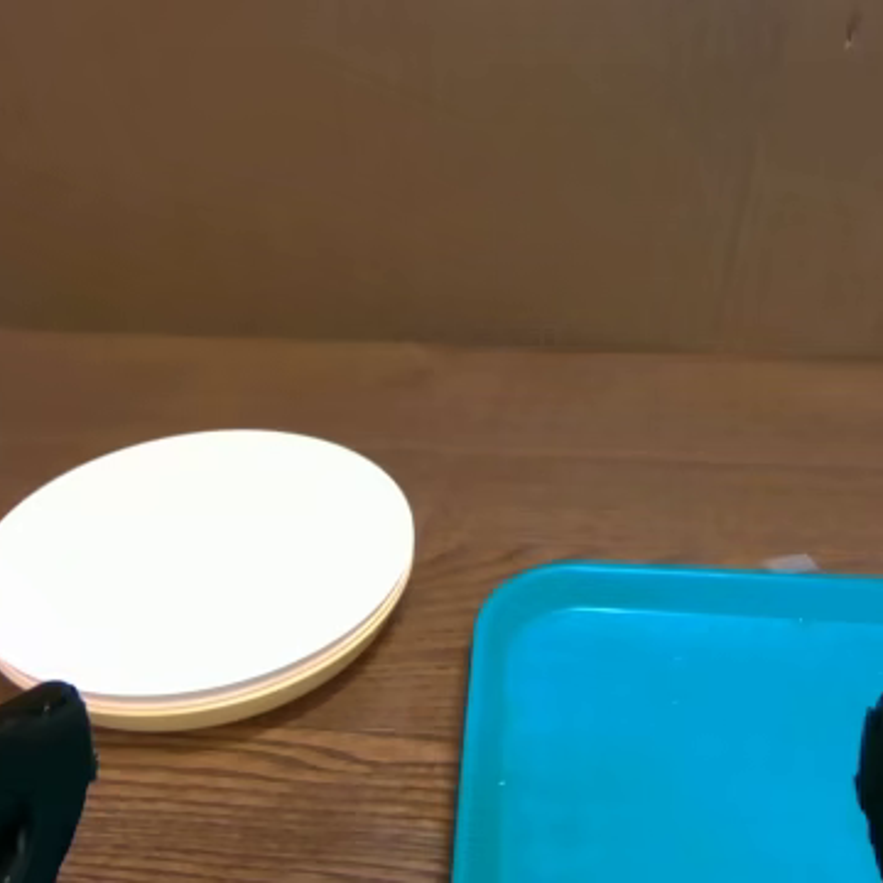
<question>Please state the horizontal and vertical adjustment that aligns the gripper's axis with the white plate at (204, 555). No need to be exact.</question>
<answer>130 millimeters left / 142 millimeters down</answer>
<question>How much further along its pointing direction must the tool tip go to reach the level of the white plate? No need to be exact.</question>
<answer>approximately 245 millimeters</answer>
